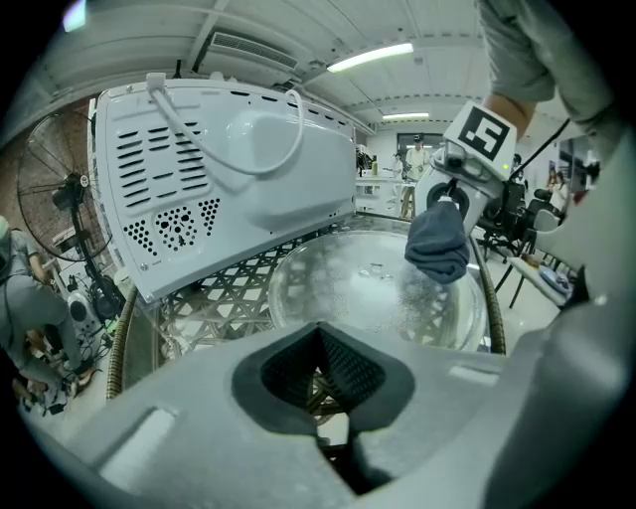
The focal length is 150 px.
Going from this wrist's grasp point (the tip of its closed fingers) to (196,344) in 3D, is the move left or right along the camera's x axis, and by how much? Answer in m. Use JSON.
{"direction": "left", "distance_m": 0.130}

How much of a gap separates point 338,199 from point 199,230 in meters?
0.237

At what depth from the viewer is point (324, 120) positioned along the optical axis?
0.774 feet

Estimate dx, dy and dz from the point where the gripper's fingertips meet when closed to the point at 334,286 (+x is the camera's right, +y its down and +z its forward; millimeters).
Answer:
(14, -8, 79)

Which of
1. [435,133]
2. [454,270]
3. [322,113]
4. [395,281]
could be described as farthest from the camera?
[435,133]

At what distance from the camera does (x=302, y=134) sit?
0.180m

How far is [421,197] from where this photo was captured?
18.2cm

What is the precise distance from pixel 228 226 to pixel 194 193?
2.26 inches

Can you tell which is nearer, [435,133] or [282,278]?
[282,278]

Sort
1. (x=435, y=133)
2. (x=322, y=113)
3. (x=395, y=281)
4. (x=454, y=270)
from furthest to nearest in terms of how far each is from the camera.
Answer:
(x=435, y=133)
(x=322, y=113)
(x=395, y=281)
(x=454, y=270)

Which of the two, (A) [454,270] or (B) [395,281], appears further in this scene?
(B) [395,281]

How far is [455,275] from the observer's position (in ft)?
0.445

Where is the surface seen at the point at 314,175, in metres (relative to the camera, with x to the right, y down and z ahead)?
(-0.004, -0.120, 0.221)

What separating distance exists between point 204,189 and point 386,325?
25.0 cm

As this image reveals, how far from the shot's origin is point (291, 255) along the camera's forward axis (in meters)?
0.248

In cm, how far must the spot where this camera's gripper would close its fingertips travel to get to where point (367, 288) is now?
9.0

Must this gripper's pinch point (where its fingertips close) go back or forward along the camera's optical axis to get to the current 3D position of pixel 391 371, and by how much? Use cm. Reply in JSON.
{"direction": "back", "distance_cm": 6.3}

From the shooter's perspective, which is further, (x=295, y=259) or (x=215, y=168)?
(x=295, y=259)

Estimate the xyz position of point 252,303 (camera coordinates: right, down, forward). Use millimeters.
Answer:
(-79, 64, 172)

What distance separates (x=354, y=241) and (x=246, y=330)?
238 millimetres

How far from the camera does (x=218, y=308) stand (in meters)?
0.162

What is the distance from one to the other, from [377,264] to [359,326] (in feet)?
0.378

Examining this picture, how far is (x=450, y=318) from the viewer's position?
0.119 meters

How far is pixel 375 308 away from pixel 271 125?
247 millimetres

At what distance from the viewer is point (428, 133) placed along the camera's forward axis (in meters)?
3.389

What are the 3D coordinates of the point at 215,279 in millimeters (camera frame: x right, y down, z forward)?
(-166, 46, 215)

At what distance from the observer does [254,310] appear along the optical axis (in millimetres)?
162
